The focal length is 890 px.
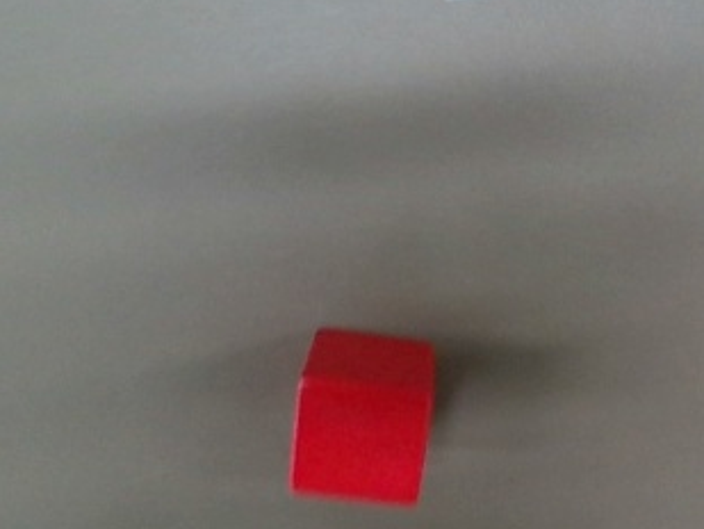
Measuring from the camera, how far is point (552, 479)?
15.06 inches

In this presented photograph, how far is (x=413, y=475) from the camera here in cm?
33.1

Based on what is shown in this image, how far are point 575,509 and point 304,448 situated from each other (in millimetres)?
137

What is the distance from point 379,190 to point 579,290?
0.092 meters

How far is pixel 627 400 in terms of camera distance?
0.368 meters

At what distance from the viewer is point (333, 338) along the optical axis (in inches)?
14.19

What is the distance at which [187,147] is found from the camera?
0.352 metres

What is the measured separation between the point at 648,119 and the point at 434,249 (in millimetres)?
99

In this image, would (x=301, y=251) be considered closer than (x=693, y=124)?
No

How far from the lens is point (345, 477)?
0.334 m

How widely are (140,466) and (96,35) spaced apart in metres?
0.180

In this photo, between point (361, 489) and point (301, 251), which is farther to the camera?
point (301, 251)

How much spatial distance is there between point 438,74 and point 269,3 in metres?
0.067

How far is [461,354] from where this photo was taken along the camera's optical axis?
0.369 meters

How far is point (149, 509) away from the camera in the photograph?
0.403 m

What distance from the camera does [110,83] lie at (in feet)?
1.141

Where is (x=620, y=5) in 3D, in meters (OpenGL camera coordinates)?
(0.100, 0.097, -0.322)

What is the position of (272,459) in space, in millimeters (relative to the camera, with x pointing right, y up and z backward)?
(-34, -85, -390)

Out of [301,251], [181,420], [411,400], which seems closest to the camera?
[411,400]

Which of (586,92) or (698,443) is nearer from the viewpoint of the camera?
(586,92)

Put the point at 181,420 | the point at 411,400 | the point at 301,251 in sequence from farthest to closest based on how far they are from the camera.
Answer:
the point at 181,420 → the point at 301,251 → the point at 411,400

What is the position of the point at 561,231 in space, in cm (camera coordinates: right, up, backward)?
(8.5, 1.3, -34.9)

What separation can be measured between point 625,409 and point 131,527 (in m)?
0.225
